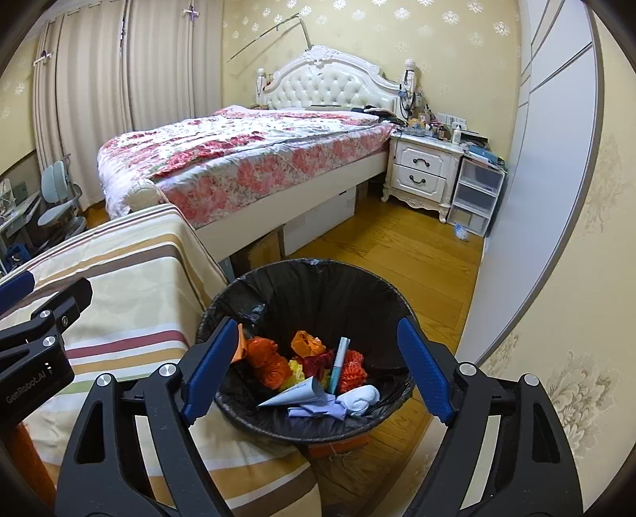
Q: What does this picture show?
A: A robot gripper with blue-padded fingers is held over a black-lined bin of crumpled, colourful trash in a bedroom with a floral-covered bed, a white nightstand and a striped cloth in the foreground.
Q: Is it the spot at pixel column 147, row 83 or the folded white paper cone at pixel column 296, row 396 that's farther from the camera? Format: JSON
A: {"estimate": "spot at pixel column 147, row 83"}
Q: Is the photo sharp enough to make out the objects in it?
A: Yes, the room is evenly lit and most objects look clear, with some wide-angle distortion.
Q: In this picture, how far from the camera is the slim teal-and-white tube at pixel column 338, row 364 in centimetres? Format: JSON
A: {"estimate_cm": 31.9}
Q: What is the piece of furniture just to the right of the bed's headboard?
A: It is a white nightstand with two drawers and dark handles.
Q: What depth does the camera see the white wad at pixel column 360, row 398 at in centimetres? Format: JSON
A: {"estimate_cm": 27.6}
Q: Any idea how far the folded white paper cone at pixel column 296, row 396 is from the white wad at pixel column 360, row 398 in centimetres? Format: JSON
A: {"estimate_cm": 8.2}
